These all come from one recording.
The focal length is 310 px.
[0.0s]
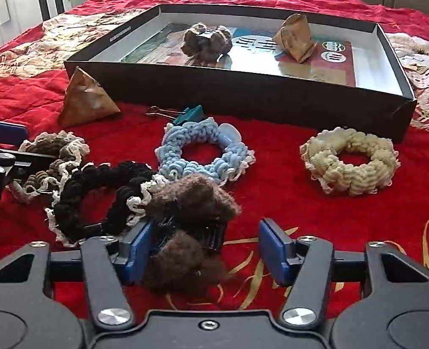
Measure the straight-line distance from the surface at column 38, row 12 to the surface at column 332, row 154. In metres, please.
Around 2.753 m.
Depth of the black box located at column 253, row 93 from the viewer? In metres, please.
The depth is 0.239 m.
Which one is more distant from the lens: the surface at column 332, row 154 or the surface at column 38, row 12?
The surface at column 38, row 12 is the more distant one.
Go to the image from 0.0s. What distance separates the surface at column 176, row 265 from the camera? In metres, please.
Looks like 0.118 m.
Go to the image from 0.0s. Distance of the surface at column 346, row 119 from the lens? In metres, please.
Close to 0.226 m.
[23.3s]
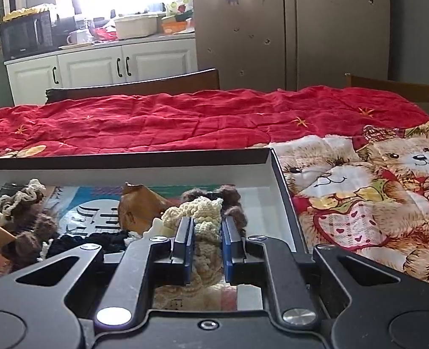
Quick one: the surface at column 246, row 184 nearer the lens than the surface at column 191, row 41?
yes
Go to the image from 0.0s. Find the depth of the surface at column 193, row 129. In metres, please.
Maybe 0.220 m.
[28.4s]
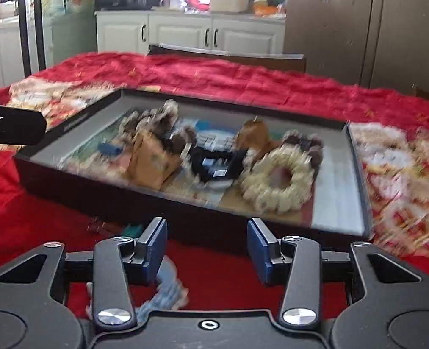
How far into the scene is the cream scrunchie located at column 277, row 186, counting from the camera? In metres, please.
It's about 0.294 m away.
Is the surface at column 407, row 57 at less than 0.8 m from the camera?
no
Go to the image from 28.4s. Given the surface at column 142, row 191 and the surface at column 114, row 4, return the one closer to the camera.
Should be the surface at column 142, row 191.
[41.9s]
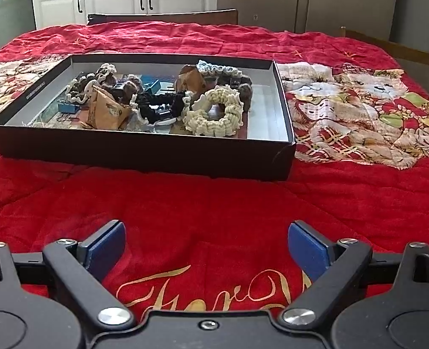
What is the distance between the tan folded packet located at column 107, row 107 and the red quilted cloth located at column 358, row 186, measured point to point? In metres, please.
They're about 0.268 m apart.
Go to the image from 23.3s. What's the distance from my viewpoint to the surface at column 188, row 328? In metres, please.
Looks like 0.056 m.
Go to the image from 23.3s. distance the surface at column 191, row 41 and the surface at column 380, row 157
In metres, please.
Best guess: 1.526 m.
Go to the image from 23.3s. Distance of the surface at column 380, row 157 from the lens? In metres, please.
Its depth is about 0.333 m.
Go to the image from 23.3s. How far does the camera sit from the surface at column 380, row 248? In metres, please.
Its depth is about 0.207 m.
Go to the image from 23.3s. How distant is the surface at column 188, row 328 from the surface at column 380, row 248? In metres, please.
Straight line: 0.199 m.
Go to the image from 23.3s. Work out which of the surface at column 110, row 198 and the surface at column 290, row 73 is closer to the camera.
The surface at column 110, row 198, I think.
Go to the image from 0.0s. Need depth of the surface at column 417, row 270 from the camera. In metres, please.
Roughly 0.070 m.
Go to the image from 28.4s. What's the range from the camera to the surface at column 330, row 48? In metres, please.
Looks like 1.318 m.
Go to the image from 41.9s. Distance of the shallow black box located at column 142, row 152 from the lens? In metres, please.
The shallow black box located at column 142, row 152 sits about 0.281 m away.
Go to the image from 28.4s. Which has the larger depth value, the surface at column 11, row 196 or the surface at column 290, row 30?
Looks like the surface at column 290, row 30.
